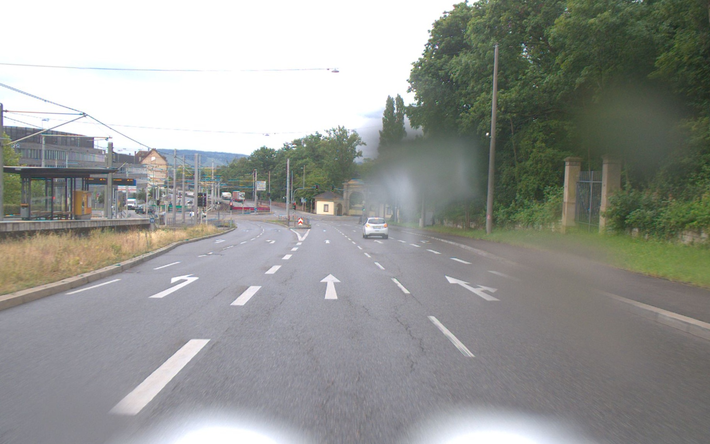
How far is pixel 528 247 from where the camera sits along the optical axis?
2913 cm

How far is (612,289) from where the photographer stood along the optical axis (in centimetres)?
1307

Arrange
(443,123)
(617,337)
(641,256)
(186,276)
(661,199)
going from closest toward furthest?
(617,337) < (186,276) < (641,256) < (661,199) < (443,123)

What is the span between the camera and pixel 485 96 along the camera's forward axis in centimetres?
4590

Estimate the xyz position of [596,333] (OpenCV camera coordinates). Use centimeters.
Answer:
(334, 147, 865)

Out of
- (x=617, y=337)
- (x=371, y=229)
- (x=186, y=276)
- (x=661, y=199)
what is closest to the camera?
(x=617, y=337)

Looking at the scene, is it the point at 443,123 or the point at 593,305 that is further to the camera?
the point at 443,123

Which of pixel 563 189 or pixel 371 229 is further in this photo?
pixel 371 229

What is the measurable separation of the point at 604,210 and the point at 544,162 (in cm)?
1395

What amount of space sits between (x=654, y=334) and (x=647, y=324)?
0.78 m

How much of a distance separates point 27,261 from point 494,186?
130ft

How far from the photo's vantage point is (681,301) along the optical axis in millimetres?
11129

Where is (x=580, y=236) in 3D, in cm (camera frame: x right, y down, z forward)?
(1065, 66, 2943)

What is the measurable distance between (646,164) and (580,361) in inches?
1490

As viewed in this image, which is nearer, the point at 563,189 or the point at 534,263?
the point at 534,263

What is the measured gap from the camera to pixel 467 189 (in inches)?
1998

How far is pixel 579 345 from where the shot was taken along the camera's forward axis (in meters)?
7.94

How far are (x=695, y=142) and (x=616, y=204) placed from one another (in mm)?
3678

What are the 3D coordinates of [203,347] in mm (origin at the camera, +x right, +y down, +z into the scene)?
(-1826, 1447, 7532)

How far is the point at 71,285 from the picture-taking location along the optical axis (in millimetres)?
12888

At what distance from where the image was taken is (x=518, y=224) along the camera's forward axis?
40.3m

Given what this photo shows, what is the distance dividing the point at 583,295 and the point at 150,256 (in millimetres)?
16096

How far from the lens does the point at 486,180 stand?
48516 mm
